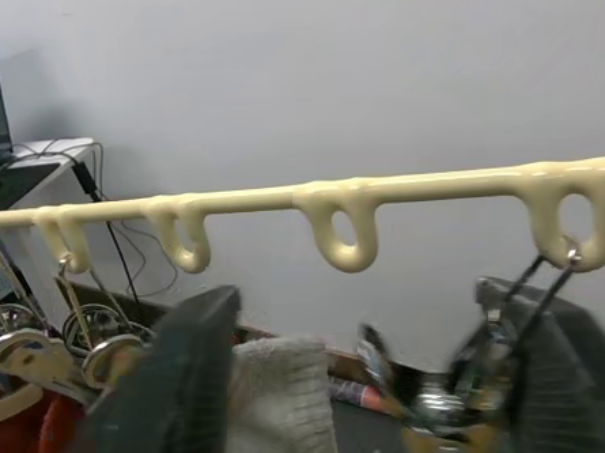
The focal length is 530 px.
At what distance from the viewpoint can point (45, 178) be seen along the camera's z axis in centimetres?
92.4

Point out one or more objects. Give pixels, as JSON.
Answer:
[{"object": "metal clip", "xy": [457, 388]}]

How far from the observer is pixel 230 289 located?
0.327 feet

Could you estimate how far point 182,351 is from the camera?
75 millimetres

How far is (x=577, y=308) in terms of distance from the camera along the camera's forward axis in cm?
8.2

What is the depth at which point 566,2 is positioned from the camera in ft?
2.01

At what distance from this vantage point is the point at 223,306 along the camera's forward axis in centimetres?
9.4

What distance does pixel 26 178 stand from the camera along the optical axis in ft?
3.08

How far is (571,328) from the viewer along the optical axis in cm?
7.7
